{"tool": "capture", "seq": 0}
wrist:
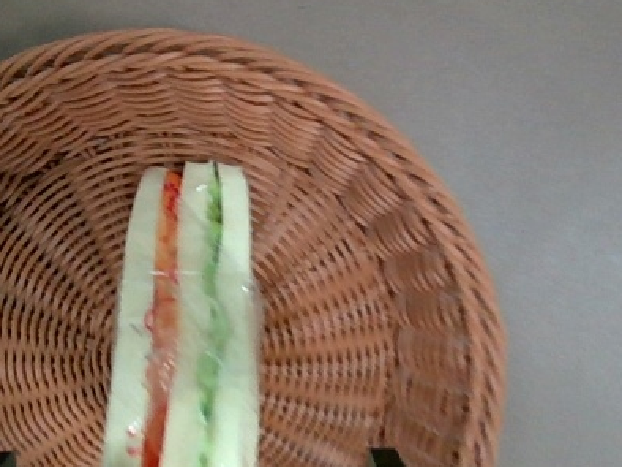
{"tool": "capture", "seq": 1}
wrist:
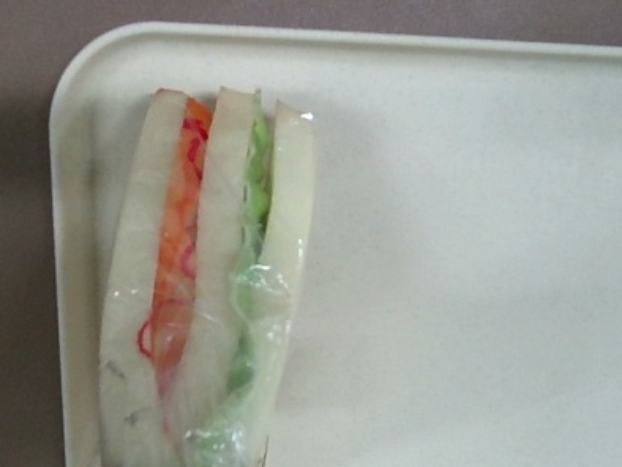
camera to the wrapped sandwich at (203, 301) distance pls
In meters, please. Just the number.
0.131
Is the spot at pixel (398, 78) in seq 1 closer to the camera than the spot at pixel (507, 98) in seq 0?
yes
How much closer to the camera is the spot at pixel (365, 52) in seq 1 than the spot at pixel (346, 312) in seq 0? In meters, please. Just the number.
0.078
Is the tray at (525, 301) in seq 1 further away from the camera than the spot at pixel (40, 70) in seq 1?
yes
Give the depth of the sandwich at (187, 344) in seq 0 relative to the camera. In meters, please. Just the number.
0.231
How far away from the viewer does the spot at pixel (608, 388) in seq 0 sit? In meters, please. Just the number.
0.320
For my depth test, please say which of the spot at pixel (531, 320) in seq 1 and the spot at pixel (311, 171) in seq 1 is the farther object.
spot at pixel (531, 320) in seq 1
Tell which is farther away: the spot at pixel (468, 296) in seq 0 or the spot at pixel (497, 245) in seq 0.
spot at pixel (497, 245) in seq 0
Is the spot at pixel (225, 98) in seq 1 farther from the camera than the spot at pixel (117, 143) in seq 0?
no
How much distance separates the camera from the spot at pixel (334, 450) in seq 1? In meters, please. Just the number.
0.243
